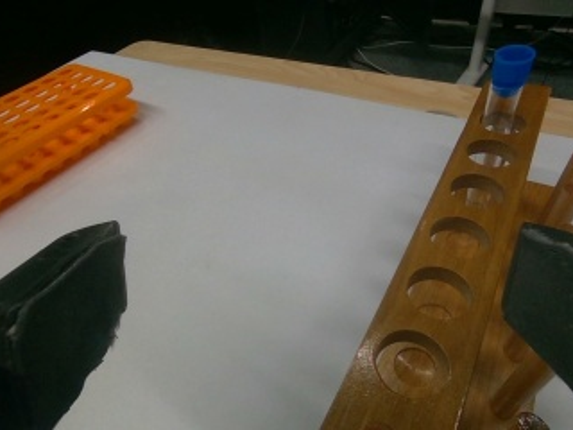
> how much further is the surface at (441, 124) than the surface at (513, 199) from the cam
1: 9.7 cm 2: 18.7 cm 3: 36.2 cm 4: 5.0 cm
2
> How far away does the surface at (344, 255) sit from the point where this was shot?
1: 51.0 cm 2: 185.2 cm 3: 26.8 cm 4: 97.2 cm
3
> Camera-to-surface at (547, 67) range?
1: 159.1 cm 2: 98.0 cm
1
